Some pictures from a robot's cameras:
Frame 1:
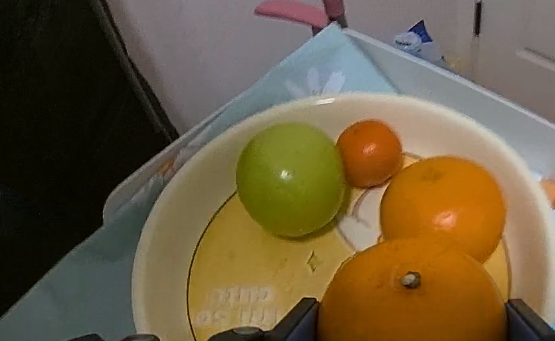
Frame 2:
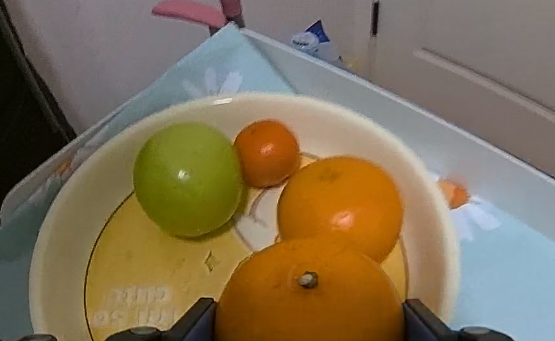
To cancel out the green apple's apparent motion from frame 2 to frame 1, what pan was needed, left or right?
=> right
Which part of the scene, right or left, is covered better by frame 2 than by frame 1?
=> right
